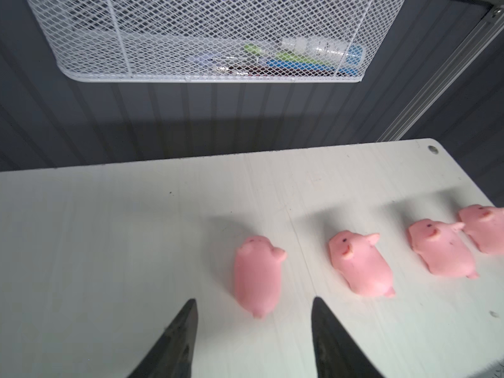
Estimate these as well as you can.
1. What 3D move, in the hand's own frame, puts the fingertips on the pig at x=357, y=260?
Right: 7.4 cm, down: 2.0 cm, forward: 4.9 cm.
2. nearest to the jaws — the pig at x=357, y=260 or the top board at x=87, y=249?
The pig.
